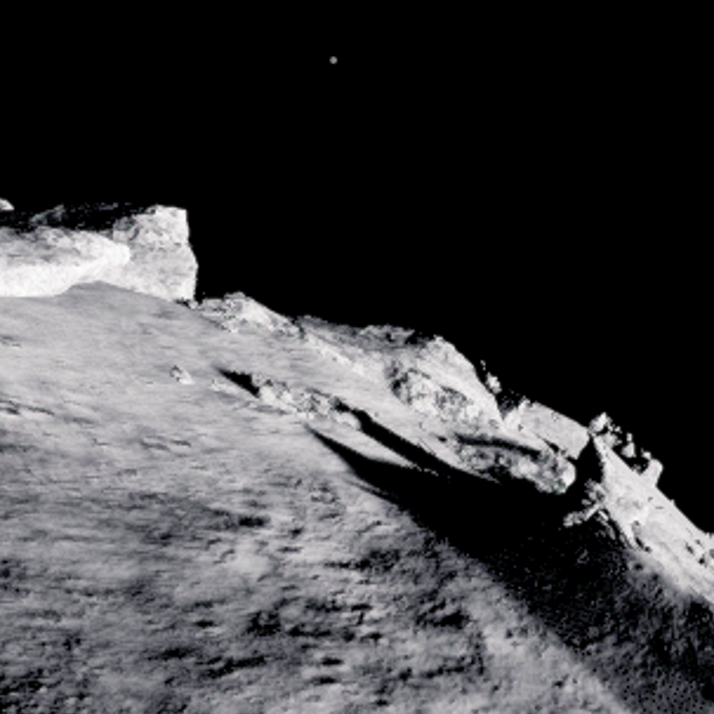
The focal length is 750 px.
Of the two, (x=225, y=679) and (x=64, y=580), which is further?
(x=64, y=580)

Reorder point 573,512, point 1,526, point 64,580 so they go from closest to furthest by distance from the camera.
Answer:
point 64,580
point 1,526
point 573,512

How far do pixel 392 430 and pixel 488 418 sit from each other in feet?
40.3

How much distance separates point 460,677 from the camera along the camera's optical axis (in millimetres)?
14388

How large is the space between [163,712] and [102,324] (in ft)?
83.2

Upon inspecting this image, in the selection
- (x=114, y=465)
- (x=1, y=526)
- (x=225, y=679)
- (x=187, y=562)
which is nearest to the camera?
(x=225, y=679)

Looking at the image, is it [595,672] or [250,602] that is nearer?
[250,602]

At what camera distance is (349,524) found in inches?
910

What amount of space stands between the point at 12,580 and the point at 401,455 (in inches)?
921

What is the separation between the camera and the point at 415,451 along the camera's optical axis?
3655 centimetres

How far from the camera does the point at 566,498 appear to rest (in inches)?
1114

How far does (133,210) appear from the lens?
165 feet

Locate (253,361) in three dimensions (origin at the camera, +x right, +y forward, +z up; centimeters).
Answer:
(-478, 3816, -47)

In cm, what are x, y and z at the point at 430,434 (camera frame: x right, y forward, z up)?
(422, 4110, -447)

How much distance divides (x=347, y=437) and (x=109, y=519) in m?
17.6

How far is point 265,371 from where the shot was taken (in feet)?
123

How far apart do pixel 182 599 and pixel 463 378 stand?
1566 inches

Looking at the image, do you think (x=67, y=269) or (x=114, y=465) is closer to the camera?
(x=114, y=465)

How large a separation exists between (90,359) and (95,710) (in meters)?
20.2

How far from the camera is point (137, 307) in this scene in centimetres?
3890

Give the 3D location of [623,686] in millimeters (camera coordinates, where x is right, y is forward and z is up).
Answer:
(6174, 16150, -7685)

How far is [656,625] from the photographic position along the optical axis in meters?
19.3

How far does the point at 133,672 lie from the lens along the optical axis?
10.4 metres
